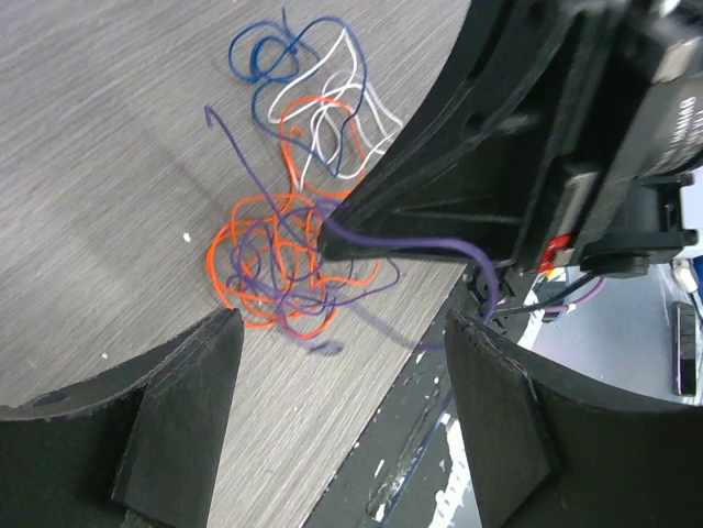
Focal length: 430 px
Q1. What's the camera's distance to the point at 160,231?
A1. That's 25.5 cm.

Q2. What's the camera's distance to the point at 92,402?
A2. That's 7.2 cm.

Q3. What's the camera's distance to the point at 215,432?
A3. That's 11.8 cm.

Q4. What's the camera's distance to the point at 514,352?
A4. That's 10.1 cm.

